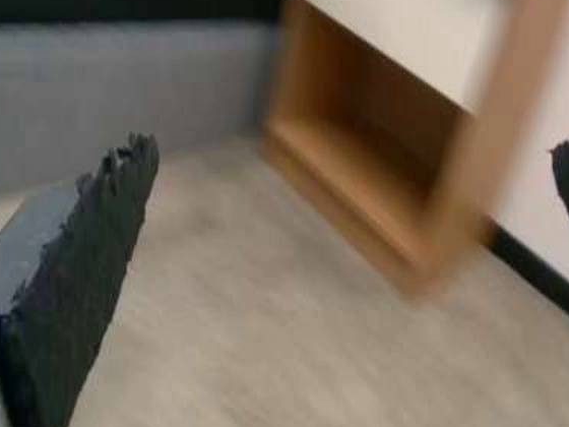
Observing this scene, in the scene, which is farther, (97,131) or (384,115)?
(384,115)

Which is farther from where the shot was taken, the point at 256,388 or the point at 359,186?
the point at 359,186

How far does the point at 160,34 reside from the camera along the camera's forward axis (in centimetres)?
84.7

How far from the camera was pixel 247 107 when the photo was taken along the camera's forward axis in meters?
1.06

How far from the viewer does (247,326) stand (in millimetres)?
712

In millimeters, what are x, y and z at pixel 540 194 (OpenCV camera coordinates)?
(523, -28, 976)

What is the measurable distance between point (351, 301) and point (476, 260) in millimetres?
351

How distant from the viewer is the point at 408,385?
0.72 meters

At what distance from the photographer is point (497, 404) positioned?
2.437 ft

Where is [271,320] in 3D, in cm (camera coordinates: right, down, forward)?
(-1.7, 11.5, 73.4)

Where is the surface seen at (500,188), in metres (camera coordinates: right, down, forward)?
(0.451, -0.039, 1.003)

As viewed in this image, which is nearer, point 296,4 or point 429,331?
point 429,331

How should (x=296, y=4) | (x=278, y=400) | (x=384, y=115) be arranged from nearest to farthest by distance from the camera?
(x=278, y=400), (x=296, y=4), (x=384, y=115)

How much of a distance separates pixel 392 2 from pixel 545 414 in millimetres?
538

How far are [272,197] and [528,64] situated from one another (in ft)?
1.64

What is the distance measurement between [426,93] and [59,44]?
2.412ft

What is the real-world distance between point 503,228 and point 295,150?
0.47 meters

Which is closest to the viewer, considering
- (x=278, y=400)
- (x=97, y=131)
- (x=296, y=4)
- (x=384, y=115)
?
(x=278, y=400)

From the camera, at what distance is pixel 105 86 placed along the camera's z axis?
785mm

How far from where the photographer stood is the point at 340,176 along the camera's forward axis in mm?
952

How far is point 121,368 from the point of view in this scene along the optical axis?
613 mm

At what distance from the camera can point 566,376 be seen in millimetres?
828

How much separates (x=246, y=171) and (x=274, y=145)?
77mm
